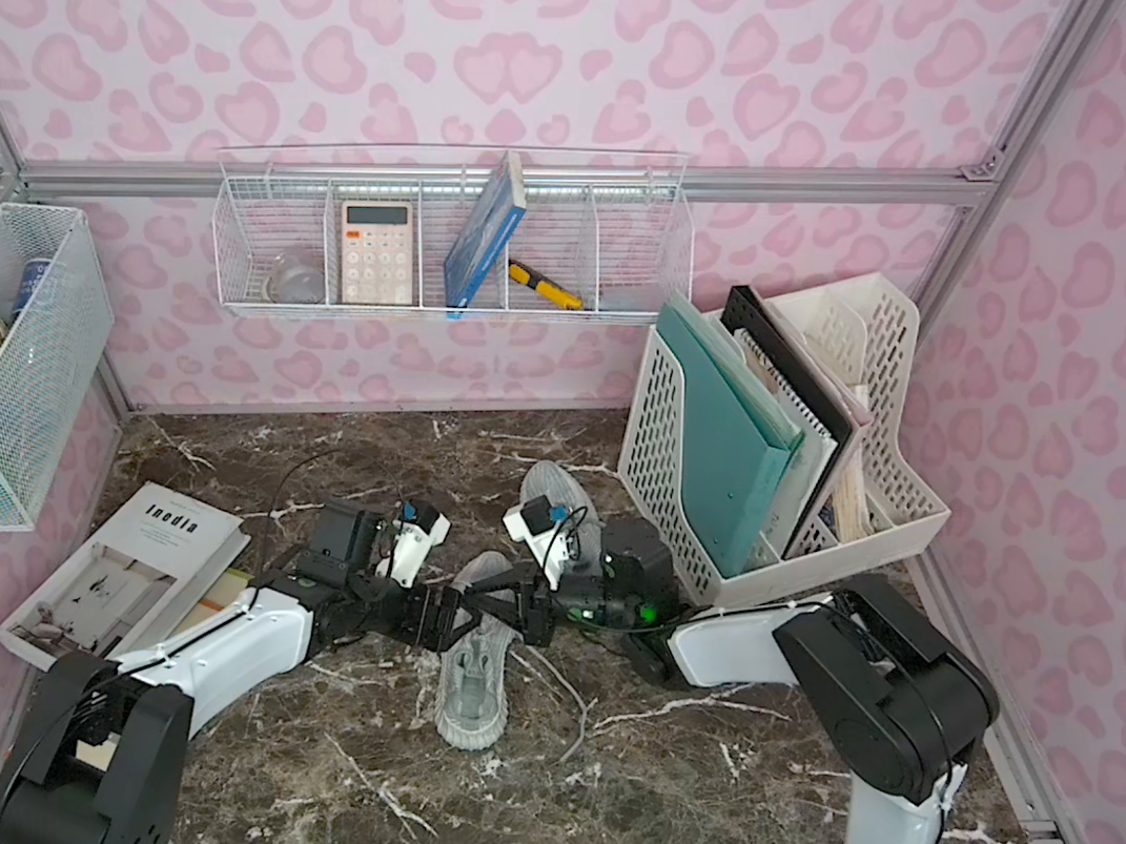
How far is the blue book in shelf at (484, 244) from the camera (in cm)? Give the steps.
Edge pixels: (446, 312), (523, 176)
Real span ≈ 19.3 cm
Span in pixels = √((523 − 446)² + (312 − 176)²) = 156 px
Focal length ≈ 790 px
Distance from the camera = focal length × real span ÷ span in pixels = 790 × 19.3 ÷ 156 = 97.7 cm
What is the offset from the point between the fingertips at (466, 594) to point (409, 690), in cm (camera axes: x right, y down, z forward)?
-6.7, 12.3, 6.1
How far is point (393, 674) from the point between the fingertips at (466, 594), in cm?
15.7
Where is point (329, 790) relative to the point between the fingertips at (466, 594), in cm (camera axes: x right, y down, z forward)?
-15.0, 21.3, -1.5
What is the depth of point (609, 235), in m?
1.025
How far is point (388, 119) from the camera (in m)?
0.932
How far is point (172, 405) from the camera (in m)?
1.273
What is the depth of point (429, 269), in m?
1.042
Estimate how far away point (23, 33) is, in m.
0.852
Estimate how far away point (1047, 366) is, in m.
0.916
